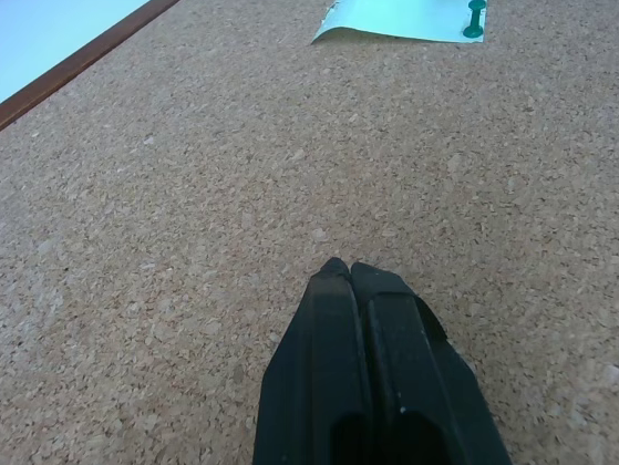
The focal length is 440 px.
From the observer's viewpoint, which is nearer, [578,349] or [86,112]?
[578,349]

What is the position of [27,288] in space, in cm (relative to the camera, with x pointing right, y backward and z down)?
(-8.2, -12.5, 1.6)

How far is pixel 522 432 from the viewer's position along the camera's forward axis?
8.1 cm

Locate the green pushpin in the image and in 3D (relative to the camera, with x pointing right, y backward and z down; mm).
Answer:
(475, 19), at (66, -172, -85)

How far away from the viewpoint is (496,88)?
15.1cm

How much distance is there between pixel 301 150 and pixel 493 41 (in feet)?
0.30

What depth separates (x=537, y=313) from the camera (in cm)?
9.5

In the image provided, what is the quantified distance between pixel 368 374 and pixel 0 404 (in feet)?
0.30

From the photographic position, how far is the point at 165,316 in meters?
0.11

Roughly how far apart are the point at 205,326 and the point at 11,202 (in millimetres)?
99

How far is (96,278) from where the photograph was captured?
12.3 centimetres

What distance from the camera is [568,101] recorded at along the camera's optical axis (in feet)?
0.46

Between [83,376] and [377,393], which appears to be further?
[83,376]

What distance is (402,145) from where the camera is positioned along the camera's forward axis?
0.456ft

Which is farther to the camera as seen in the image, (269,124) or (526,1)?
(526,1)

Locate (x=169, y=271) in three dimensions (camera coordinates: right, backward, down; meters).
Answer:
(-0.038, -0.120, 0.011)

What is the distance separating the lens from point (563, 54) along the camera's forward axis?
6.20 inches

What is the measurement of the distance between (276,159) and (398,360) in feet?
0.31
